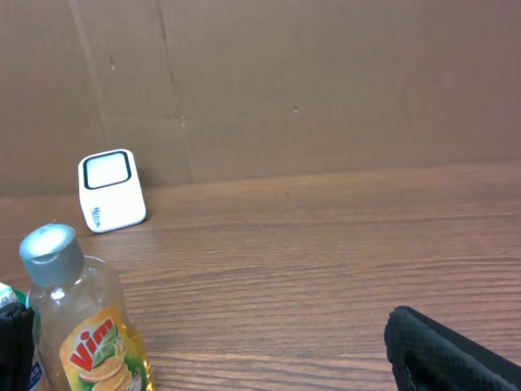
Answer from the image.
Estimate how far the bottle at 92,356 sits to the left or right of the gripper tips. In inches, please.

left by 3.1in

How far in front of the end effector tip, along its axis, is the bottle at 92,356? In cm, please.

8.2cm

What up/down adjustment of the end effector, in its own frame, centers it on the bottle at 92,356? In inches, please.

down by 4.3in

